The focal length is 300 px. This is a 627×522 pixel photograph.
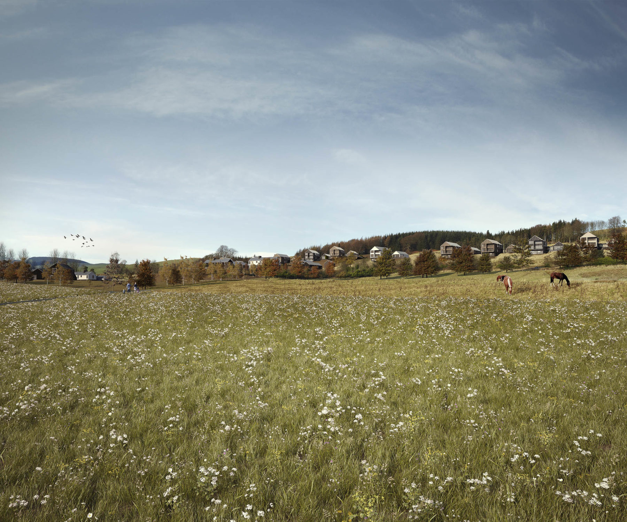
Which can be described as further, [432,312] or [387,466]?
[432,312]

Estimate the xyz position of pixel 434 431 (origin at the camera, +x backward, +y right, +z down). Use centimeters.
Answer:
(-638, 259, 365)

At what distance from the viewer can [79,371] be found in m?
10.9

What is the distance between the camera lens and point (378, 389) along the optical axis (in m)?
8.73

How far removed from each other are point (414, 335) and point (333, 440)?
10.2m

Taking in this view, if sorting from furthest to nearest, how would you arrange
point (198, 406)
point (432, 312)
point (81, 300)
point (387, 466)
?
point (81, 300), point (432, 312), point (198, 406), point (387, 466)

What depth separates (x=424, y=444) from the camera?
19.1 ft

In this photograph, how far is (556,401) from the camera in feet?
25.7

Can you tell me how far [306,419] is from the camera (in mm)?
6941

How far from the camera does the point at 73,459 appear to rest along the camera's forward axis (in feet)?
18.6

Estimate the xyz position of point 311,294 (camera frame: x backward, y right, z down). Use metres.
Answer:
(-53.50, -0.34, 6.01)

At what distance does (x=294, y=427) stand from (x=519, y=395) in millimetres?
6411

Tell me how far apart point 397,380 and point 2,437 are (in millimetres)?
9781

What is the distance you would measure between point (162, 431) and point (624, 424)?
10.3 m

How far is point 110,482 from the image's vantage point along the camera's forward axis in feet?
16.1

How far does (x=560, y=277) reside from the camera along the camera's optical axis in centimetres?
4409

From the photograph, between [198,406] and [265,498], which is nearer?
[265,498]

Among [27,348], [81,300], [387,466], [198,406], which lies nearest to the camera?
[387,466]

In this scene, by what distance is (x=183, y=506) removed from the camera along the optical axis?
4.36 metres

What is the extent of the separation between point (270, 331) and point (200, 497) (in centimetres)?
1227

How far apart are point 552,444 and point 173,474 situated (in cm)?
713

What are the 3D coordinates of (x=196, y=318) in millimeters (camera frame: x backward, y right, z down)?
(-21219, -8354, 4072)

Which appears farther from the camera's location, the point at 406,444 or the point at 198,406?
the point at 198,406
